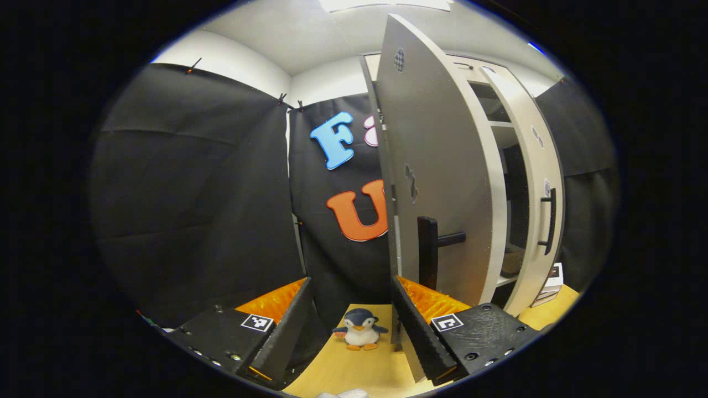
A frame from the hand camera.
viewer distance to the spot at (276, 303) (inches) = 4
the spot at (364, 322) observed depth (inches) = 18
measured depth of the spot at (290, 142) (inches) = 38
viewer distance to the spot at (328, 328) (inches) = 37
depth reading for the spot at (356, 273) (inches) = 36
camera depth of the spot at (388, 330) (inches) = 20
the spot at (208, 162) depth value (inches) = 19
